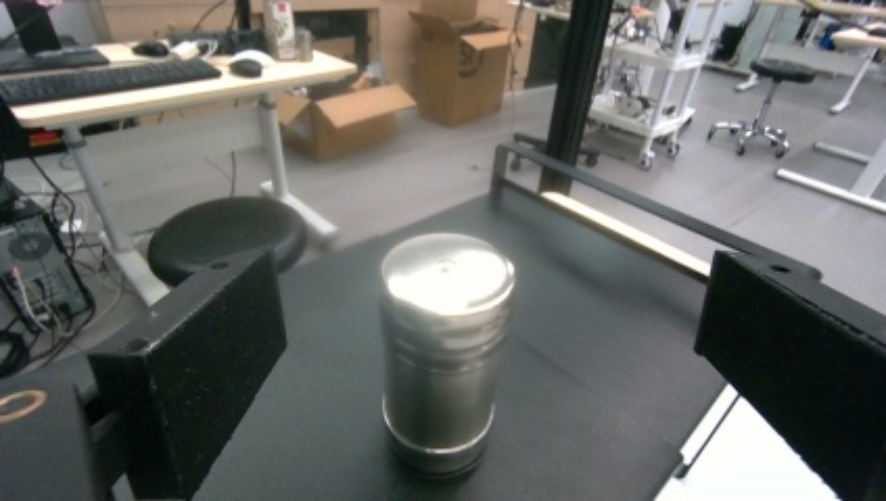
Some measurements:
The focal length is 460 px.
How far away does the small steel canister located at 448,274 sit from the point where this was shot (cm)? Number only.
12.9
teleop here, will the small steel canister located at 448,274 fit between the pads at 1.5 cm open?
Nope.
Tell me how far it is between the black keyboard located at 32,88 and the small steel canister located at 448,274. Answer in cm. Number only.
124.9
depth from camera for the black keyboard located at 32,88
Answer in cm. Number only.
95.3
